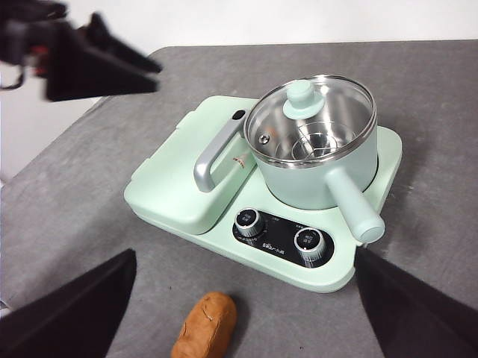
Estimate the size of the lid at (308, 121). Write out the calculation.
True size ≈ 14.9 cm
Endpoints: (249, 141), (373, 100)
Apparent size = √((373 − 249)² + (141 − 100)²) = 131 px
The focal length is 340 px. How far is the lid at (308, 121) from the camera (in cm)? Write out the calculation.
Distance from the camera = focal length × true size / apparent size = 340 × 14.9 / 131 = 38.7 cm
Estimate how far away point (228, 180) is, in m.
0.46
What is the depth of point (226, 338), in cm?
39.2
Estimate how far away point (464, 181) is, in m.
0.44
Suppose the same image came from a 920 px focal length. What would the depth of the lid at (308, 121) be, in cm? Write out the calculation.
Distance from the camera = focal length × true size / apparent size = 920 × 14.9 / 131 = 104.6 cm
